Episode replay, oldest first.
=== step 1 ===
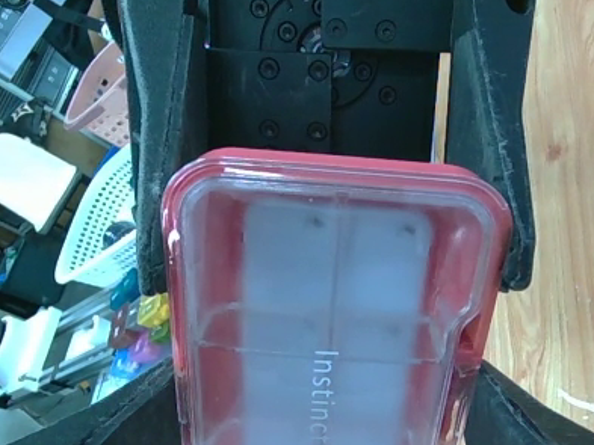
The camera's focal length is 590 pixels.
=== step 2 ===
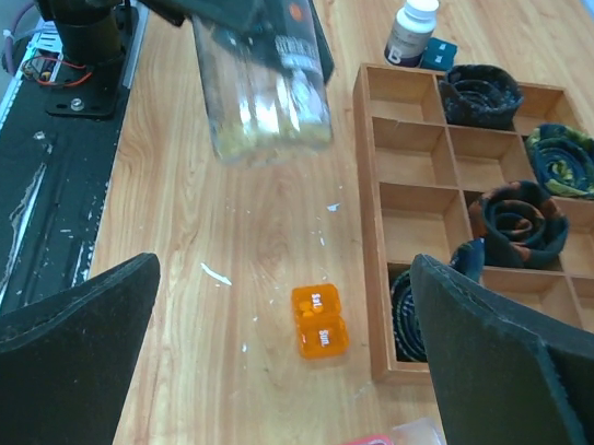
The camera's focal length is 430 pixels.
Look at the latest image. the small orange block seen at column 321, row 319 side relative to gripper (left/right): right
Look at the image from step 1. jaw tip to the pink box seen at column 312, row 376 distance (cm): 2
